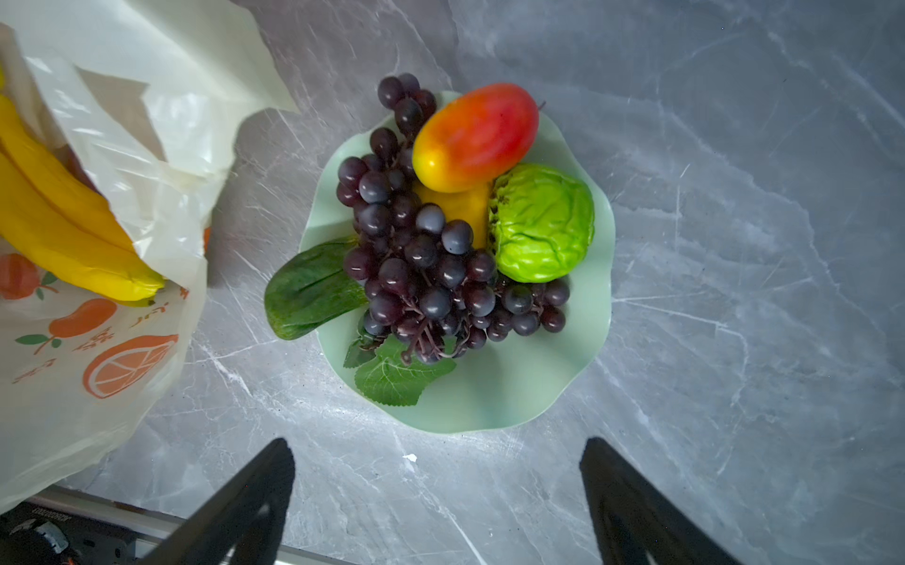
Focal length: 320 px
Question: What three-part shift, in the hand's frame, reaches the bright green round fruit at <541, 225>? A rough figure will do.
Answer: Right by 2 inches; up by 1 inch; forward by 4 inches

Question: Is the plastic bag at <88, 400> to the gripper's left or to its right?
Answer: Left

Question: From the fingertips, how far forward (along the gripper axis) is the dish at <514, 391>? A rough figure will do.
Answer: Approximately 5 inches

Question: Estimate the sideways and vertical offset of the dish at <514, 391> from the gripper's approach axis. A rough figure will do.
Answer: Right by 2 inches; down by 4 inches

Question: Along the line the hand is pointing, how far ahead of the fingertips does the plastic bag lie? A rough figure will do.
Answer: Approximately 4 inches

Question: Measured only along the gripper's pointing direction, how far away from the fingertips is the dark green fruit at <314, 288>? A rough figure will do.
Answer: Approximately 4 inches

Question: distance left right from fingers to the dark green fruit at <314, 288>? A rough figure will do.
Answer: Left by 3 inches

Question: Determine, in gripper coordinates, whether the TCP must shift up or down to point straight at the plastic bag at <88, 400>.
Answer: Down

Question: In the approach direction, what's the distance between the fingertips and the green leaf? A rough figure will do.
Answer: Approximately 4 inches

